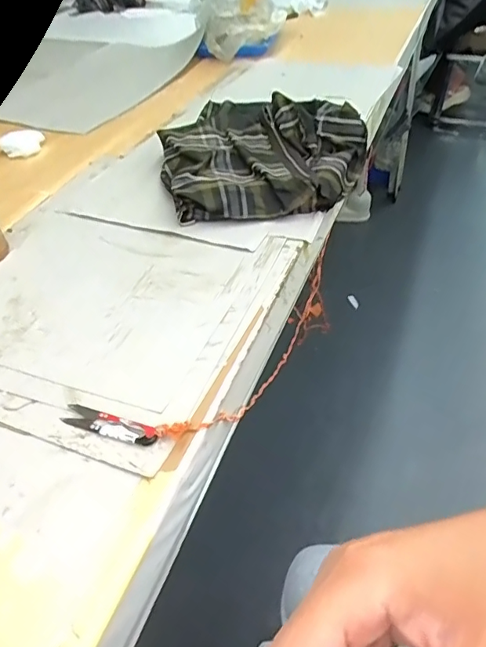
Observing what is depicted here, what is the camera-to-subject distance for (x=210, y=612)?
3.697 ft

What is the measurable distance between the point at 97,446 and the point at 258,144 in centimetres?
59.6

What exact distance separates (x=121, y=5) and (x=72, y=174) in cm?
108.1

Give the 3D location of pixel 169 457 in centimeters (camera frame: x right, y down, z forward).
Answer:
(-6.7, 12.2, 46.5)

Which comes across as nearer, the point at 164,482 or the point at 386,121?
the point at 164,482

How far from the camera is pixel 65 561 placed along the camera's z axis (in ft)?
1.32

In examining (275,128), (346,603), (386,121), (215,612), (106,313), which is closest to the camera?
(346,603)

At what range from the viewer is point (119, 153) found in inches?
36.98

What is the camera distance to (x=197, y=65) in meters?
1.28

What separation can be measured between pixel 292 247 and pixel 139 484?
0.37 metres

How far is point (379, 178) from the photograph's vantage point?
1.90 metres

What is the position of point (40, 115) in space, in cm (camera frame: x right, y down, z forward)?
(-58.6, -60.2, 147.7)

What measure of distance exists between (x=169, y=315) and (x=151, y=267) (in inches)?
3.98

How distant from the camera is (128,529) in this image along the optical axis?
416 millimetres

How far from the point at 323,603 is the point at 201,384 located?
358 millimetres

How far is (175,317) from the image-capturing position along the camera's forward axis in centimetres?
59.9

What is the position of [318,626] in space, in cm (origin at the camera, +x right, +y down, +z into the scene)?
(2.5, 9.8, 16.6)

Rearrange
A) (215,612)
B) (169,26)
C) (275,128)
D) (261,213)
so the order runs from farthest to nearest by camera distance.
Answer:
1. (169,26)
2. (215,612)
3. (275,128)
4. (261,213)

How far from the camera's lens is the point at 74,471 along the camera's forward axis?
0.46 meters

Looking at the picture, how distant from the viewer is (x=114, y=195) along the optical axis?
820mm

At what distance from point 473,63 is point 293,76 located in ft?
4.42

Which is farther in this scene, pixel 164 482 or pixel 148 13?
pixel 148 13

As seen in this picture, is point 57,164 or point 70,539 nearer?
point 70,539
